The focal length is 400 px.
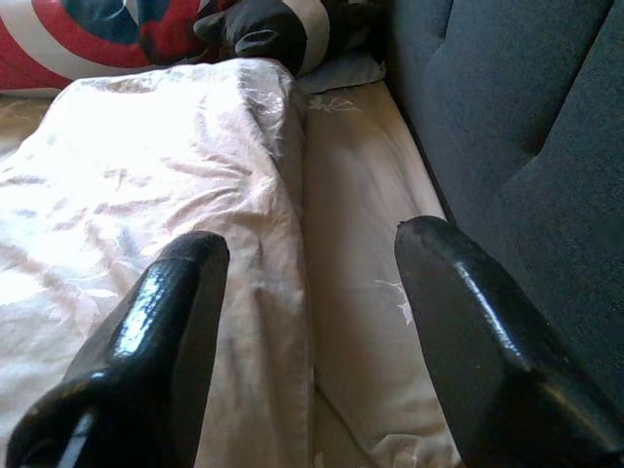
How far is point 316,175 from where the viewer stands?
572 mm

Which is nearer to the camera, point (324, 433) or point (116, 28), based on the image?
point (324, 433)

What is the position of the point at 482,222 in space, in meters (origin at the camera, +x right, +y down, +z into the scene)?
(0.173, -0.008, 0.395)

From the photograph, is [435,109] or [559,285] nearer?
[559,285]

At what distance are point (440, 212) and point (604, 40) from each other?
0.986 ft

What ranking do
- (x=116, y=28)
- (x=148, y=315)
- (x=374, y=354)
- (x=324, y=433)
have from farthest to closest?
(x=116, y=28), (x=374, y=354), (x=324, y=433), (x=148, y=315)

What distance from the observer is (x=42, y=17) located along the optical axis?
0.636 meters

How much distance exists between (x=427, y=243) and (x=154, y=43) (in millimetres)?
734

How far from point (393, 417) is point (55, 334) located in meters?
0.268

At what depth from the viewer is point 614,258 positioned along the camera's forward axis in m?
0.230

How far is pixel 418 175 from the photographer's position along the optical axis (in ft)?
1.897

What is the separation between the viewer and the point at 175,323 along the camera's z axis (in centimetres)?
6.2

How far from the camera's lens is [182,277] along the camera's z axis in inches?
2.74

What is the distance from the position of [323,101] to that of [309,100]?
0.025m

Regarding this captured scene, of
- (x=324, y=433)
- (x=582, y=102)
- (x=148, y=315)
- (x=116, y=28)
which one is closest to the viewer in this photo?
(x=148, y=315)

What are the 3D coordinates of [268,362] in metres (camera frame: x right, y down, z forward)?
(-0.028, 0.086, 0.254)

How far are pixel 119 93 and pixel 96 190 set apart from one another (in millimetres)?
252

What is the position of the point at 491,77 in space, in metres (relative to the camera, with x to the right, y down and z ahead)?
(0.167, -0.142, 0.359)

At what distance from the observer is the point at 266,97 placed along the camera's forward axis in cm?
50.7

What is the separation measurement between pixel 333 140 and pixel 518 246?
0.371m

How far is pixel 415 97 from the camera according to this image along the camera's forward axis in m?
0.595

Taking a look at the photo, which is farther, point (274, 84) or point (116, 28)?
point (116, 28)

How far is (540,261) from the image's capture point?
302mm
